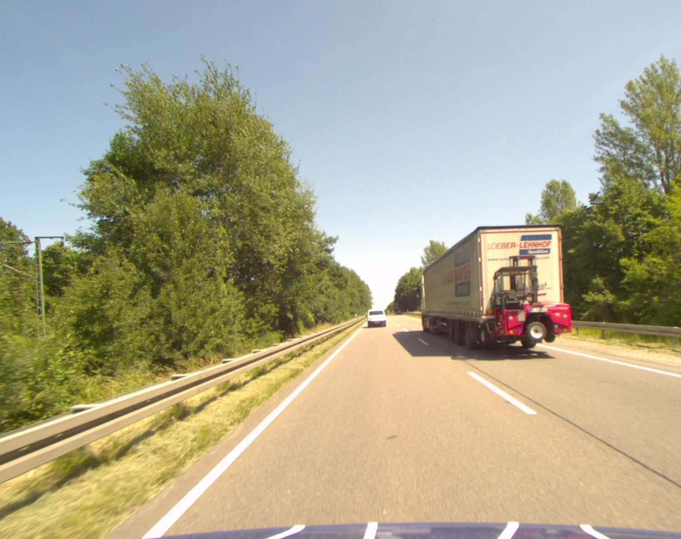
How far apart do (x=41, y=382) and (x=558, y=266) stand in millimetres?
11128

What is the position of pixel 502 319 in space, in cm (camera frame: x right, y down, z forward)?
(435, 134, 1066)

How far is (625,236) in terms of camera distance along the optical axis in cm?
2637

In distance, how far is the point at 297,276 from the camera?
28122mm

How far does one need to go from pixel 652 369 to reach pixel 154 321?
13474mm

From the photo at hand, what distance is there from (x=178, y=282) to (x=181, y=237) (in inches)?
86.4

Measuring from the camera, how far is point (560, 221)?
10.8m

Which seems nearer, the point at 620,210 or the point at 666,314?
the point at 666,314

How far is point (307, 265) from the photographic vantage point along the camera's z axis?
2845cm

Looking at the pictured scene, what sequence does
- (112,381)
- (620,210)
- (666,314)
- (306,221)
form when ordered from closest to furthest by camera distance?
(112,381) → (666,314) → (306,221) → (620,210)

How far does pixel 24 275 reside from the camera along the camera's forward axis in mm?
7411

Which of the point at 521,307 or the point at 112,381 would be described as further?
the point at 521,307

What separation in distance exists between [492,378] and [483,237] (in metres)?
4.54

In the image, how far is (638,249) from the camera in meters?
25.3

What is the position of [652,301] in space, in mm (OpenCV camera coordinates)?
(17727, 1756, 22047)

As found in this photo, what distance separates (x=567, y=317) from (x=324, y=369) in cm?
674

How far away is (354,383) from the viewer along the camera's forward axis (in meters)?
9.48

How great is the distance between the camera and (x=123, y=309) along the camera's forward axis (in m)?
9.42

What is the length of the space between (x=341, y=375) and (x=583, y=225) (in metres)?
7.55

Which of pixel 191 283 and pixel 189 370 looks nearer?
pixel 189 370

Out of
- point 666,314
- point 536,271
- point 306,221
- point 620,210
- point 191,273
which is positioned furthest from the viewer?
point 620,210

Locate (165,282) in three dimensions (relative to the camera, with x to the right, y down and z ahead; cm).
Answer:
(-580, 49, 1454)

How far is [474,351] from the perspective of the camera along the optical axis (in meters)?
14.5
